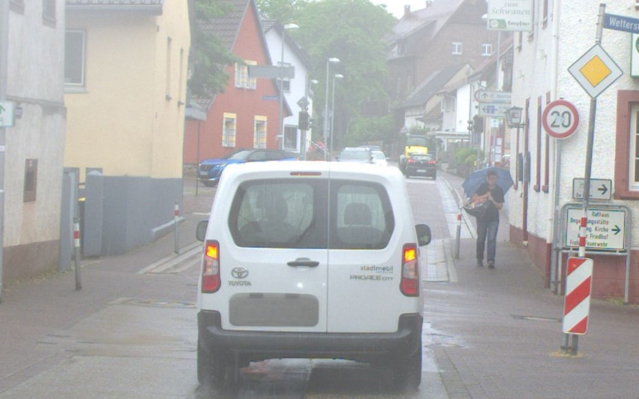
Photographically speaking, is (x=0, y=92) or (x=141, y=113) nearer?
(x=0, y=92)

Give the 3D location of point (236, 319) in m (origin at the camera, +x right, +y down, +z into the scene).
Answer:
(-0.63, 0.90, 15.79)

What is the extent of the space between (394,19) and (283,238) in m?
5.75

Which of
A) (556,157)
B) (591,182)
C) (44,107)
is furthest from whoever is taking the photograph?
(556,157)

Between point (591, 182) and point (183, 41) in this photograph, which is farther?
point (183, 41)

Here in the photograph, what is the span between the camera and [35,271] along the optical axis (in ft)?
91.7

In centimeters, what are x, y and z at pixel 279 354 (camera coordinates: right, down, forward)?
(-30, 115, 1568)

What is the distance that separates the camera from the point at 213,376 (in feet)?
51.7

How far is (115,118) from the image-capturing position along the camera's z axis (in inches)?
1569

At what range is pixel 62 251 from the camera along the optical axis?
2982cm

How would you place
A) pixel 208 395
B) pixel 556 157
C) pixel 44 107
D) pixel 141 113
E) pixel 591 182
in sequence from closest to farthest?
pixel 208 395 → pixel 44 107 → pixel 591 182 → pixel 556 157 → pixel 141 113

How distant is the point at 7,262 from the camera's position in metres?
26.2

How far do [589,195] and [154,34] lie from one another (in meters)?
11.5

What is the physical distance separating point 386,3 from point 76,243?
10736 mm

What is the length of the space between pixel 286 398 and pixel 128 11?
24.3 m

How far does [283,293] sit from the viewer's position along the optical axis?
51.7 ft

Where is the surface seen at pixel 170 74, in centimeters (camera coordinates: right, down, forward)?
(-284, -237, 3979)

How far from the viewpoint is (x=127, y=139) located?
3986cm

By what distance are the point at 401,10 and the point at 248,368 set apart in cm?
595

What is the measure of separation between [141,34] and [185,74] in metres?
2.99

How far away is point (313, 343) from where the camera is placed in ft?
51.5

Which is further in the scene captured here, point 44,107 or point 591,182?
point 591,182

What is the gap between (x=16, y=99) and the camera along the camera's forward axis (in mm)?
26090
